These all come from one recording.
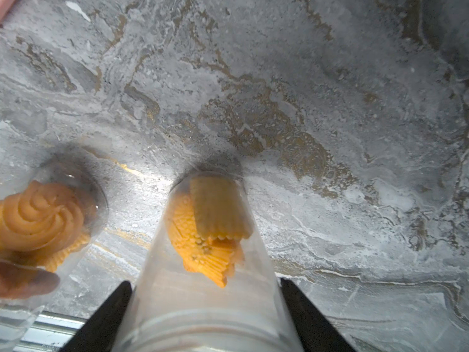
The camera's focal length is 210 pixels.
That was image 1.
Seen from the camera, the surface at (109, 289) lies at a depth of 18.1cm.
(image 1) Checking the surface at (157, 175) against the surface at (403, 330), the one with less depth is the surface at (157, 175).
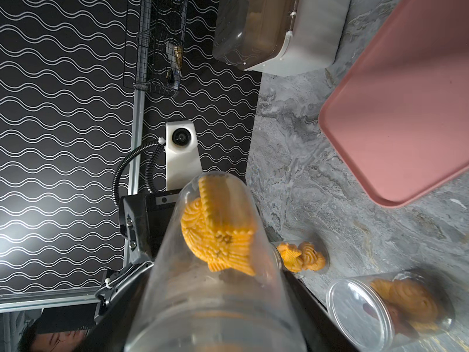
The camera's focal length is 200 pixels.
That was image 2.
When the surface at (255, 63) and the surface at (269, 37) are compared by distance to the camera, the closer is the surface at (269, 37).
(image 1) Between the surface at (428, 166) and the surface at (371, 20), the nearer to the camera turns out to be the surface at (371, 20).
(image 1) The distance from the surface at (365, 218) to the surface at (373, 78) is 9.6cm.
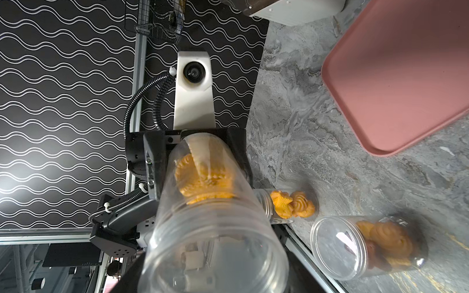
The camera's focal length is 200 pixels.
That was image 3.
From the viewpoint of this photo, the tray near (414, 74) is 28.6cm away.
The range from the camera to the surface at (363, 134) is 33.7cm.
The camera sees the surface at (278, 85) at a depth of 57.4cm.
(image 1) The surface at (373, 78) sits 14.6cm from the camera.
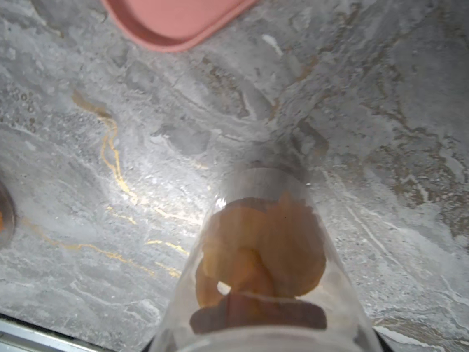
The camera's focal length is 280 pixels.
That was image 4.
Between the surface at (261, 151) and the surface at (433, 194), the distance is 12.0cm.
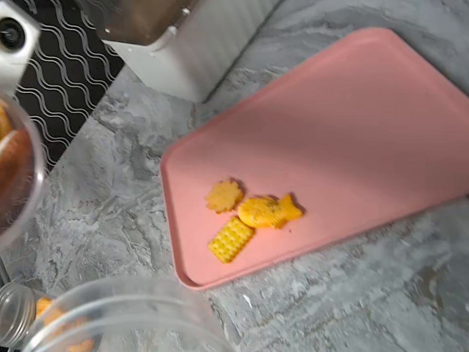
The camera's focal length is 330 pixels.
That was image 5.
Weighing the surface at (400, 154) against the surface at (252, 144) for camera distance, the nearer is the surface at (400, 154).
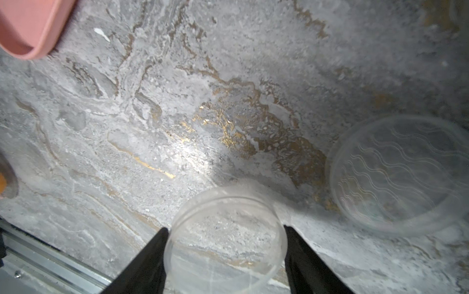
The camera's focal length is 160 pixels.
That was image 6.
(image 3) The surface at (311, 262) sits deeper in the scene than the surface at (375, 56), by 6.8cm.
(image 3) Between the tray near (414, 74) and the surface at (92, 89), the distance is 73.0cm.
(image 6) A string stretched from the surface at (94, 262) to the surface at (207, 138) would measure 21.2cm.
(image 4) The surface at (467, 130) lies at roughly 16.2cm from the camera.
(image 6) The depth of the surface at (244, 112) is 10.9cm.
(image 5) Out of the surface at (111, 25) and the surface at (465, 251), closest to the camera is the surface at (465, 251).
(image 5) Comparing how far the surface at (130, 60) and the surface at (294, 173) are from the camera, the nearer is the surface at (294, 173).
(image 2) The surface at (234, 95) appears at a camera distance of 72.1cm.
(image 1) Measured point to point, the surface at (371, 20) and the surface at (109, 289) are 27.1cm apart.
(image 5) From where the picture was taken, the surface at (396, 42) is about 43.0cm away.
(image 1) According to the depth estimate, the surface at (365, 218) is 18.1cm from the camera.
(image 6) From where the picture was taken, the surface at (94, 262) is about 19.6cm away.
